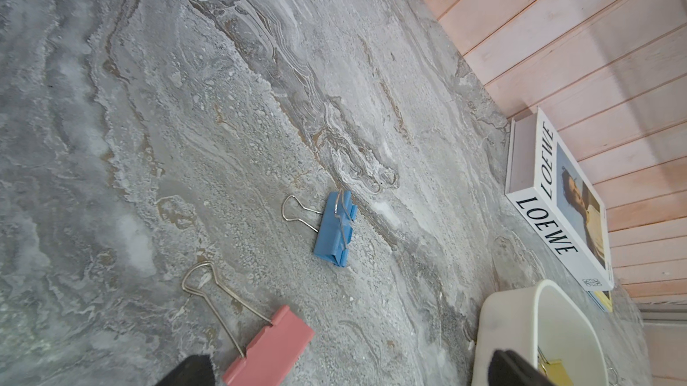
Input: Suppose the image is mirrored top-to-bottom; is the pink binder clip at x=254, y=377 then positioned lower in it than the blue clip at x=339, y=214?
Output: No.
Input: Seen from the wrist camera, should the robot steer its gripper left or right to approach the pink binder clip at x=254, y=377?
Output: Left.
